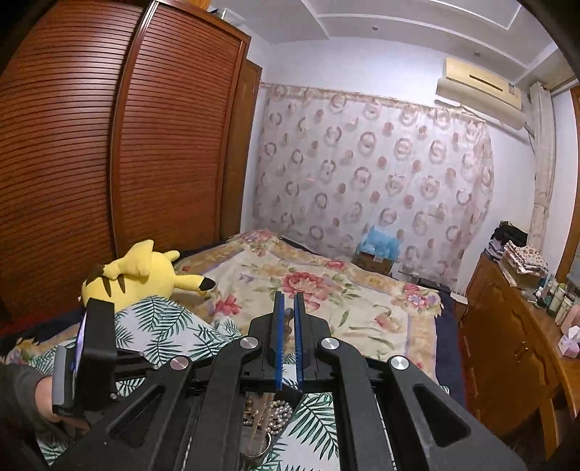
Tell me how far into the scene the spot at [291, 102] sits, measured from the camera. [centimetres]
about 191.1 cm
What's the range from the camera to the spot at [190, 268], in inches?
about 39.3 in
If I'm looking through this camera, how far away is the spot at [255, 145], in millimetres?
about 2214 mm
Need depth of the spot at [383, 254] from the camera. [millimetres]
about 1772 mm
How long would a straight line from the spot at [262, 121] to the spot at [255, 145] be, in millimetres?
about 279 mm
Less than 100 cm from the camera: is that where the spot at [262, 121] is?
no
